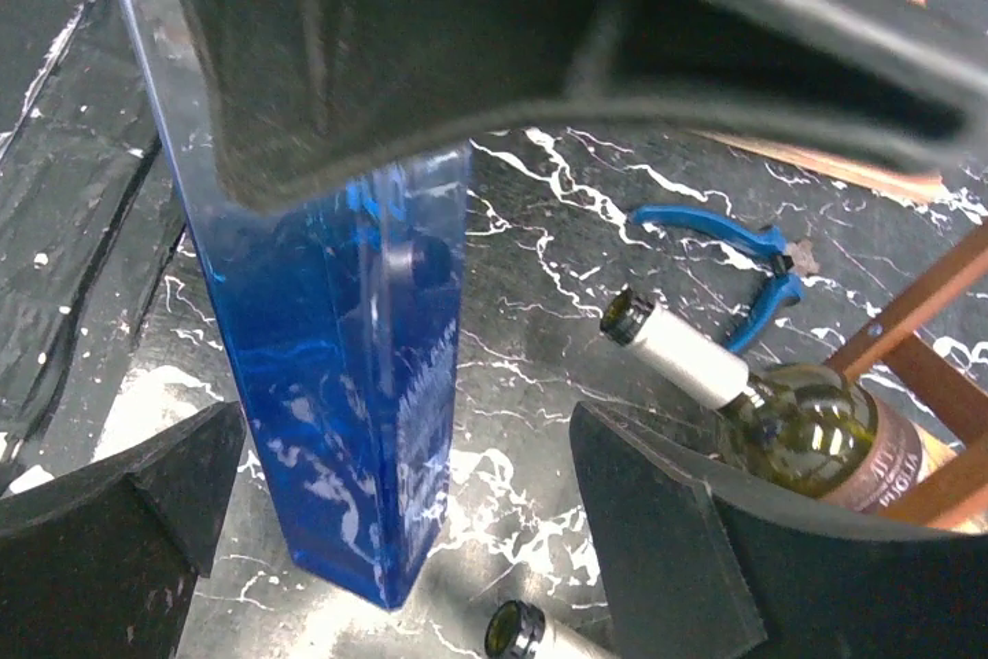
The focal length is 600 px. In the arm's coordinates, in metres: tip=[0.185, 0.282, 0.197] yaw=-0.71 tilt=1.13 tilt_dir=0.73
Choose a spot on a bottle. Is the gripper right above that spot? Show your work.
Bottle: at (810, 433)
Spot straight below the gripper: (385, 420)
Gap right in the image ~ 0.216 m
Gap up in the image ~ 0.003 m
Image right, in the arm's axes = (cos(yaw), sin(yaw)) = (cos(-0.71), sin(-0.71)) = (0.758, -0.652)
Image up, in the arm's axes = (-sin(yaw), cos(yaw)) = (0.652, 0.758)
Move = gap right * image right + gap up * image up = 0.216 * (0.758, -0.652) + 0.003 * (0.652, 0.758) = (0.166, -0.139) m
New position = tip + move = (0.185, 0.282) + (0.166, -0.139) = (0.351, 0.143) m
Distance to move = sqrt(0.166**2 + (-0.139)**2) = 0.217 m
Lined up (within 0.02 m)? 0.217 >= 0.02, so no
